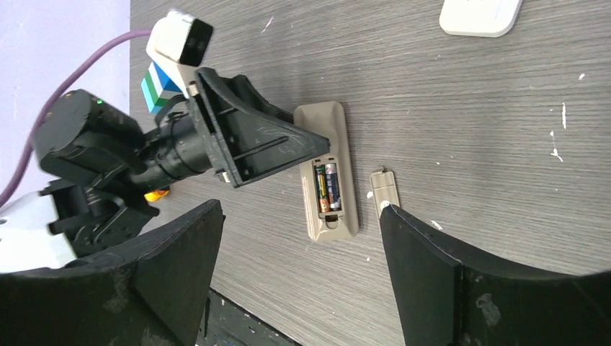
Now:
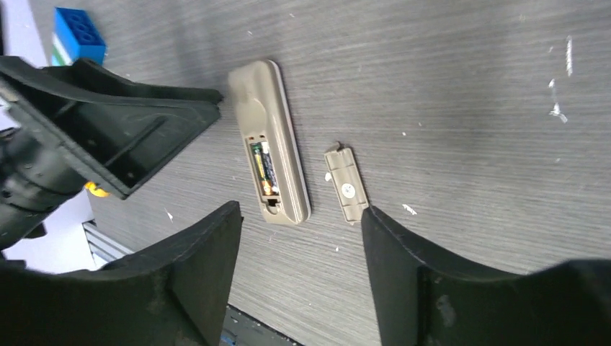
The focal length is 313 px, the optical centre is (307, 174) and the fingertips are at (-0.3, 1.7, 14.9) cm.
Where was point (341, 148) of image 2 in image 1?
[384, 171]
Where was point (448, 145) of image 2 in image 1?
[472, 174]
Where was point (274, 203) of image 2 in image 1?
[332, 220]
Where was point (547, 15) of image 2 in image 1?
[549, 88]
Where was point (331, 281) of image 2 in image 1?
[357, 289]
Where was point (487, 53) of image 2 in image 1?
[506, 109]
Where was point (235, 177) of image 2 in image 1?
[284, 191]
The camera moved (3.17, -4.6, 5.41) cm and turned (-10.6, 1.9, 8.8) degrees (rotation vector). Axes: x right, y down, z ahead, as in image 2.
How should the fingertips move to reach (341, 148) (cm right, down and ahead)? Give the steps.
In image 1: (384, 171)
Lens distortion: small
Corrected for the turn = (384, 171) rotated by (10.6, -1.9, -8.8) degrees = (369, 102)
Disparity in y = 102 - 148 = -46 px
Pixels from centre = 102 - 174 = -72 px
Depth = (focal length * move down - pixels from centre * move ahead) / disparity = (313 * (-4.6) - (-72) * 5.41) / (-46) = (-1439.8 - (-389.52)) / (-46) = -1050.28 / (-46) = 22.8 cm
Right of the camera = (x - centre x) * depth / focal length = (341 - 307) * 22.8 / 313 = 2.5 cm
Down from the camera = (y - centre y) * depth / focal length = (148 - 174) * 22.8 / 313 = -1.9 cm
From the fingertips = (right, down, depth) - fingertips = (2.5, -1.9, 22.8) - (-0.3, 1.7, 14.9) = (2.8, -3.6, 7.9) cm
Is that point where the fingertips would close? no
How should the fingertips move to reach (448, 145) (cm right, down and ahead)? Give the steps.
In image 1: (472, 174)
Lens distortion: small
Corrected for the turn = (472, 174) rotated by (10.6, -1.9, -8.8) degrees = (456, 91)
Disparity in y = 91 - 145 = -54 px
Pixels from centre = 91 - 174 = -83 px
Depth = (focal length * move down - pixels from centre * move ahead) / disparity = (313 * (-4.6) - (-83) * 5.41) / (-54) = (-1439.8 - (-449.03)) / (-54) = -990.77 / (-54) = 18.3 cm
Right of the camera = (x - centre x) * depth / focal length = (448 - 307) * 18.3 / 313 = 8.2 cm
Down from the camera = (y - centre y) * depth / focal length = (145 - 174) * 18.3 / 313 = -1.7 cm
From the fingertips = (right, down, depth) - fingertips = (8.2, -1.7, 18.3) - (-0.3, 1.7, 14.9) = (8.5, -3.4, 3.4) cm
Is that point where the fingertips would close? no
